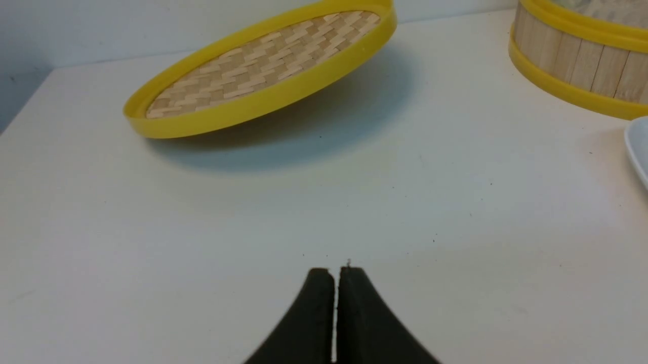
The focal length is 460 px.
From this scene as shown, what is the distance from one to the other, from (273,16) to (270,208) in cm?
27.4

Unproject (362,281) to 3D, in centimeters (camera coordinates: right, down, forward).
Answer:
(0.8, 2.2, 10.6)

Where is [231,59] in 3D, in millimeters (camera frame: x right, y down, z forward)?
(-93, -127, 452)

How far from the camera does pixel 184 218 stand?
12.71 inches

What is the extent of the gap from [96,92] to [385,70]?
29.2cm

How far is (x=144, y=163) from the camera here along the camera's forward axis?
37.4 cm

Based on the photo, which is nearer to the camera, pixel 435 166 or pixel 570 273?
pixel 570 273

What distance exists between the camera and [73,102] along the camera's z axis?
45.5cm

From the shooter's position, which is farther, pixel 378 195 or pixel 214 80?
pixel 214 80

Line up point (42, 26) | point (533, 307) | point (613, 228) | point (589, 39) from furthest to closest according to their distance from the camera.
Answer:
point (42, 26) → point (589, 39) → point (613, 228) → point (533, 307)

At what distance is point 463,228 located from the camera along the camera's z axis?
0.969 ft

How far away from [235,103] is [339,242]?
11.2cm

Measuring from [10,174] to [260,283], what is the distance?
0.252 meters

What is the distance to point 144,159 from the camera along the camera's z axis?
0.377m

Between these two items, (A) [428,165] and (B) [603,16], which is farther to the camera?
(B) [603,16]

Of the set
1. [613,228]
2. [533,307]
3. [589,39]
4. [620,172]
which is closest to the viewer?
[533,307]

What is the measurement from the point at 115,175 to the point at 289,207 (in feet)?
0.491

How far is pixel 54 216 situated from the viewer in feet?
1.102

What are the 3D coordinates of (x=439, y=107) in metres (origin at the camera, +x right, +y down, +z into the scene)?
(0.098, -0.070, 0.396)

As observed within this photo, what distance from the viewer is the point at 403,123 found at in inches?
15.08

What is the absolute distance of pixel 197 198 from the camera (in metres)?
0.337

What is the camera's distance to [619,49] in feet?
1.102
